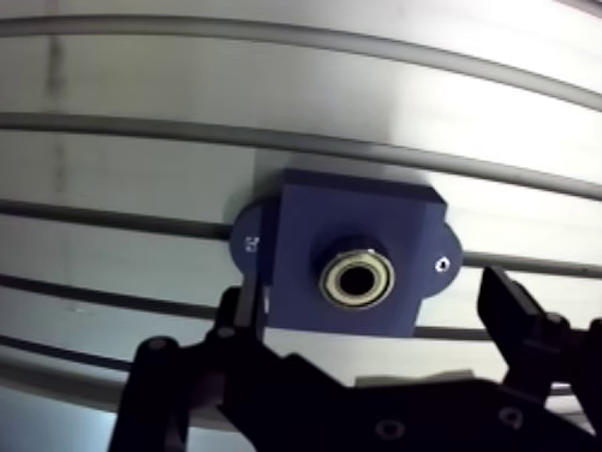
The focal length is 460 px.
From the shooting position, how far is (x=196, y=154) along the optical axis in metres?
0.215

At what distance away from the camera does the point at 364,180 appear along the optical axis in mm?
215

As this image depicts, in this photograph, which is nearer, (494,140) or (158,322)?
(494,140)

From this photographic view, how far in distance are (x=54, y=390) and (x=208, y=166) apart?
0.632 ft

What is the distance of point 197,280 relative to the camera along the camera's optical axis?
0.796 feet

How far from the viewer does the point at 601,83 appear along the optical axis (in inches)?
7.88

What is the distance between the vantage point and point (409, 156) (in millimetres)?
223

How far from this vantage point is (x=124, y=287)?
0.800 feet

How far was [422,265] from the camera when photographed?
0.697 feet

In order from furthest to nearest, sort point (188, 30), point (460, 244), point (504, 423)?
point (460, 244) > point (188, 30) > point (504, 423)

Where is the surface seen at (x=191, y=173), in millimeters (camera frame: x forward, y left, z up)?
(219, 53, 25)

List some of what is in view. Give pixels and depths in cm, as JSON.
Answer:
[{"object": "bearing", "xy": [357, 279], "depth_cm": 21.1}, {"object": "housing", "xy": [315, 229], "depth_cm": 20.5}, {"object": "table", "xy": [147, 73], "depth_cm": 19.9}]

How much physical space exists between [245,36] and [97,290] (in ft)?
0.527

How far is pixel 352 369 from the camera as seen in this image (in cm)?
26.9

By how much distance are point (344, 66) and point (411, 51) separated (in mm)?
34

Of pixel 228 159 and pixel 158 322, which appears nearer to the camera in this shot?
pixel 228 159

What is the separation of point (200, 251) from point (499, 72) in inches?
7.04

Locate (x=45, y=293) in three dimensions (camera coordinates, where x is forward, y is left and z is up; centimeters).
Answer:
(24.6, 15.5, -4.1)
